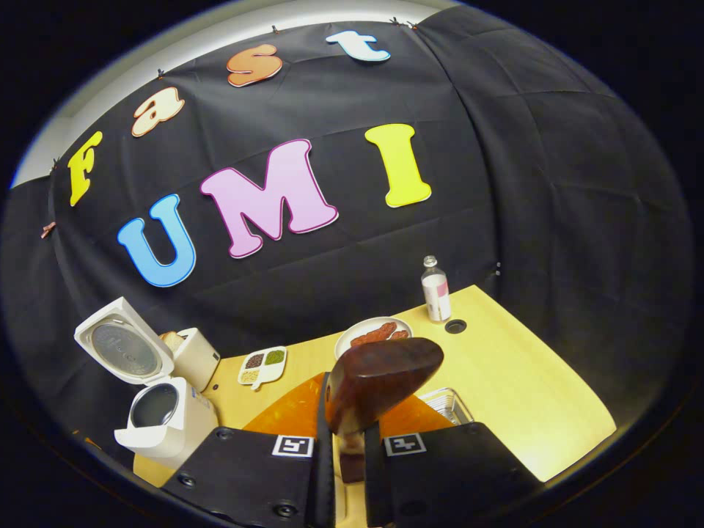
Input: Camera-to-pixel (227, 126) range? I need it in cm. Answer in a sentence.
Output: The estimated depth of pixel (227, 126) from the camera is 52.5 cm.
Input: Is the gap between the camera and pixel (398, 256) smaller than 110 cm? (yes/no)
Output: yes
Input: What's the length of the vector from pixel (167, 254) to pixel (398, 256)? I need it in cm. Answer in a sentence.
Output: Pixel (167, 254) and pixel (398, 256) sit about 77.3 cm from each other.
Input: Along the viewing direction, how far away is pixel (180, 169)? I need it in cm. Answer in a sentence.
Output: The depth of pixel (180, 169) is 52.5 cm.
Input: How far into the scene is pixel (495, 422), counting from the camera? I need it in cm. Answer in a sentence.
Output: From where the picture was taken, pixel (495, 422) is about 24.6 cm away.
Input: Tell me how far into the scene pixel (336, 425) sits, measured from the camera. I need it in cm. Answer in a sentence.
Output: Along the camera's viewing axis, pixel (336, 425) is 7.2 cm out.
